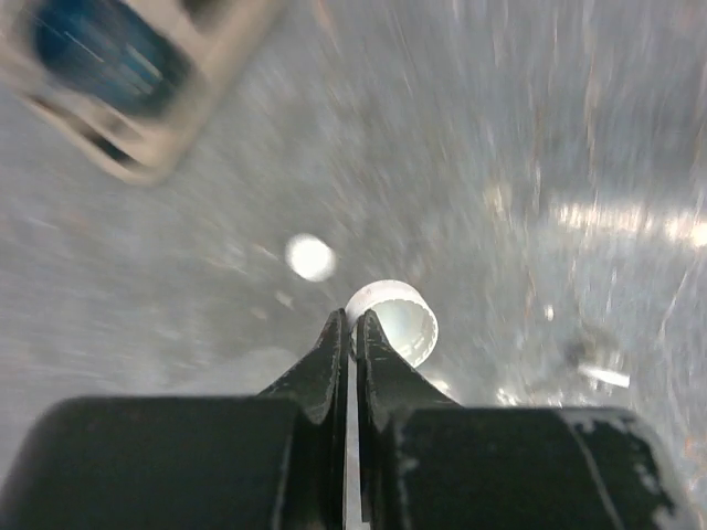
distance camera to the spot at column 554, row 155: 31.3 cm
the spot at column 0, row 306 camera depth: 40.9 cm
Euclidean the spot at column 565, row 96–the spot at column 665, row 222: 11.4 cm
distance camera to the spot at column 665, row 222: 30.0 cm
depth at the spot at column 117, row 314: 38.4 cm
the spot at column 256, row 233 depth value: 35.8 cm
